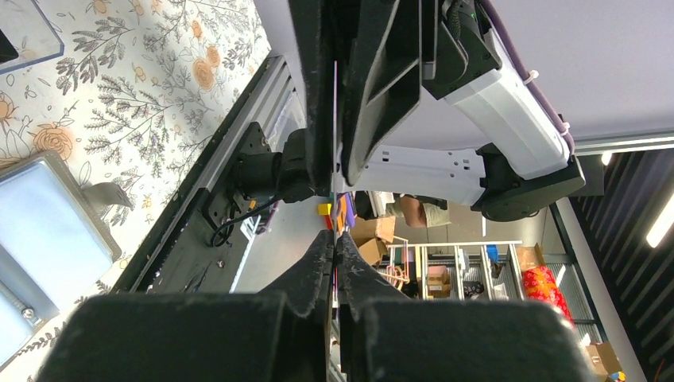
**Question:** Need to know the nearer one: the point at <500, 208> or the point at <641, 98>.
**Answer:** point at <500, 208>

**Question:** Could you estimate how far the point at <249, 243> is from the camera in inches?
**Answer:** 20.2

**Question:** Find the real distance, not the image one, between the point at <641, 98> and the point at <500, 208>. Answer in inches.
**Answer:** 17.7

